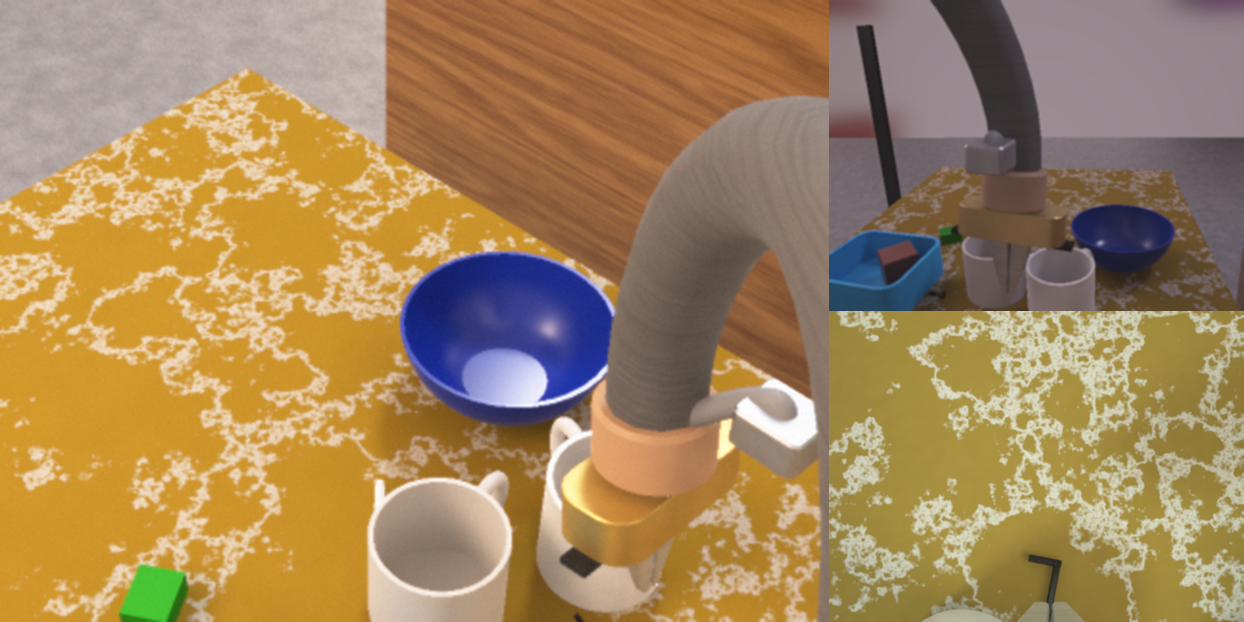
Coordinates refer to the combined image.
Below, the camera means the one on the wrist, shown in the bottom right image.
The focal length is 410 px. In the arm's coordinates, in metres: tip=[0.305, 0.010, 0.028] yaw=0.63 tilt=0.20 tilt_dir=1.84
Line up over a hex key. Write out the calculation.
Hex key: at (1053, 577)
Where the gripper would land: (1039, 569)
Error right in the image ≈ 0.008 m
Error up in the image ≈ -0.004 m
Image right, in the arm's axes = (cos(yaw), sin(yaw)) = (cos(0.63), sin(0.63)) = (0.808, 0.589)
Image up, in the arm's axes = (-sin(yaw), cos(yaw)) = (-0.589, 0.808)
Move = error right · image right + error up · image up = 0.008 · (0.808, 0.589) + (-0.004) · (-0.589, 0.808) = (0.009, 0.001) m
New position = tip + move = (0.305, 0.010) + (0.009, 0.001) = (0.314, 0.011) m
Length of the move = √(0.009² + 0.001²) = 0.009 m
Lined up before moving (within 0.02 m)? 0.009 < 0.02, so yes
